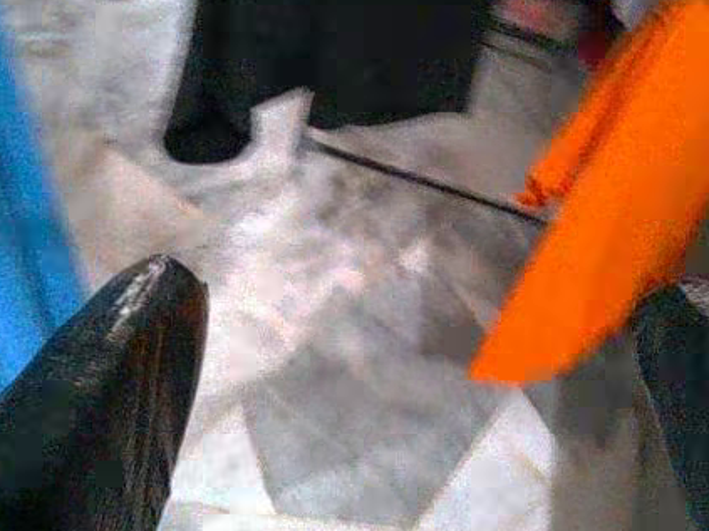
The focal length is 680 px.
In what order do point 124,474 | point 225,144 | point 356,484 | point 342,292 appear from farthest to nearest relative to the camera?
point 342,292
point 356,484
point 225,144
point 124,474

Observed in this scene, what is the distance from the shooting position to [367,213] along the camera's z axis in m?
1.25

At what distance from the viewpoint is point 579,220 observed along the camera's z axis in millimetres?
708

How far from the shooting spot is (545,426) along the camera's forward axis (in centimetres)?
99.2

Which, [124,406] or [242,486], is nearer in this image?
[124,406]

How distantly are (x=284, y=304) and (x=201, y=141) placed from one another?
0.41 meters

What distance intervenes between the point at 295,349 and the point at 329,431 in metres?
0.14

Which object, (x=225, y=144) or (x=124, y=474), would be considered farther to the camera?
(x=225, y=144)

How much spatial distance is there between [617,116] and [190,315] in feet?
2.10

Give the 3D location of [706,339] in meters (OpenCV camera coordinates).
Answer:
(0.043, 0.009, 0.082)

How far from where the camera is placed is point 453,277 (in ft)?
3.86

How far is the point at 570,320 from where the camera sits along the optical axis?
32.41 inches

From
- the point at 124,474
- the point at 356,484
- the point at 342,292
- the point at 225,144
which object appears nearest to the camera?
the point at 124,474

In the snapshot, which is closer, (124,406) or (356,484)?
(124,406)

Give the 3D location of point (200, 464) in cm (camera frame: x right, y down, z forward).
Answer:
(-19.7, 25.4, 85.8)

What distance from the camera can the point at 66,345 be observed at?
72 millimetres

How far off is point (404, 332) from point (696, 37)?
589 millimetres

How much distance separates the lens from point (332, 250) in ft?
3.83

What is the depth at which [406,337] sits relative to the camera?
1.06 m

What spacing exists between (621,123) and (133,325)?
64.7 centimetres

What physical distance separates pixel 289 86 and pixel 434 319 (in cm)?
49.2

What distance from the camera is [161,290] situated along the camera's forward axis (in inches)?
3.29

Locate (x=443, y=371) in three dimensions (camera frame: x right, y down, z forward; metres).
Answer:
(0.135, 0.161, 1.030)
